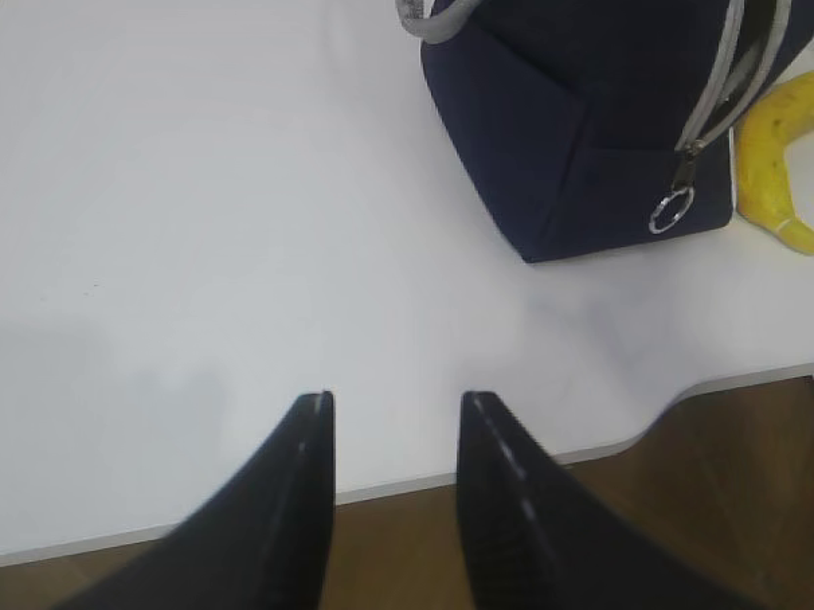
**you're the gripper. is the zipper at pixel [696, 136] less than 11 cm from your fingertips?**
Nope.

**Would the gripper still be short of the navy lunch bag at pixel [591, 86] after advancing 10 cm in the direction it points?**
Yep.

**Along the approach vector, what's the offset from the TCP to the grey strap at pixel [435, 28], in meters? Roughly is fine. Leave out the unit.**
0.28

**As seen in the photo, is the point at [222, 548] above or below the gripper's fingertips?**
Below.

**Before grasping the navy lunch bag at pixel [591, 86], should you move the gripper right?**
Yep.

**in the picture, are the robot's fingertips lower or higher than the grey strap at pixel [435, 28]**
Lower.

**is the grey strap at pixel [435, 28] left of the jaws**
Nope.

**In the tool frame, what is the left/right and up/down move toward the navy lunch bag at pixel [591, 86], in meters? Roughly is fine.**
0.09 to the right / 0.04 up

